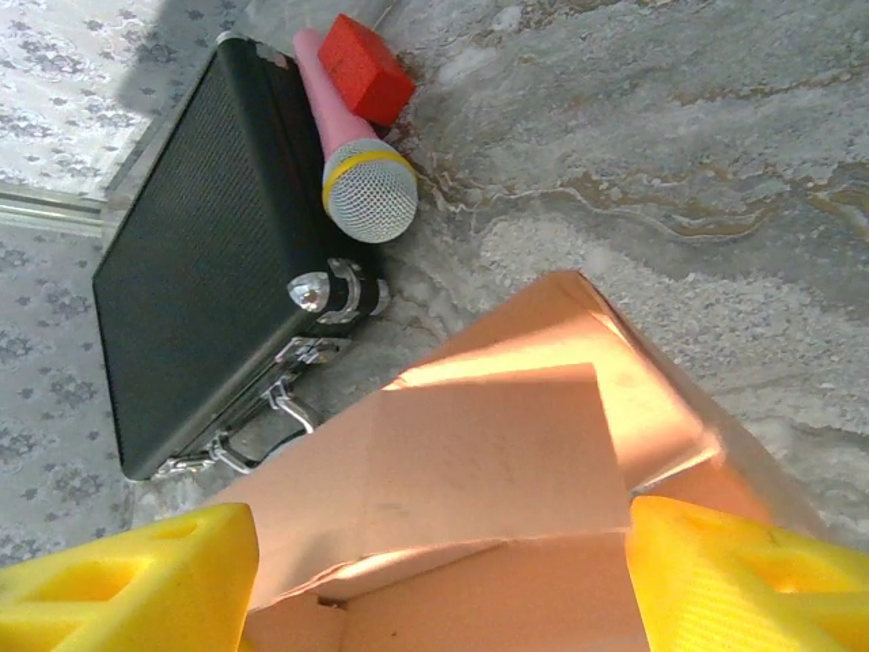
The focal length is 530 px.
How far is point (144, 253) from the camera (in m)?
0.406
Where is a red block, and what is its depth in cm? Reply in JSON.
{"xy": [367, 74], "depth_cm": 29.3}
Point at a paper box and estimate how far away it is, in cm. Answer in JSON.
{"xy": [451, 516], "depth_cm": 9.1}
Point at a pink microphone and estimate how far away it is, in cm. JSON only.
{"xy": [370, 182], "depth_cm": 26.8}
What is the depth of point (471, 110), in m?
0.281
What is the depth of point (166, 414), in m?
0.376
